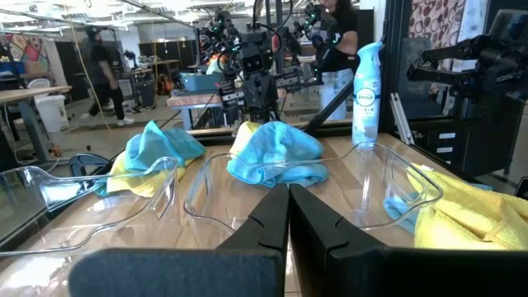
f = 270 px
Q1. Whats the length of the spray bottle @ <367, 79>
A1. 8.7 inches

Q2. Report the depth value at the teal-blue cloth @ <279, 143>.
A2. 22.4 inches

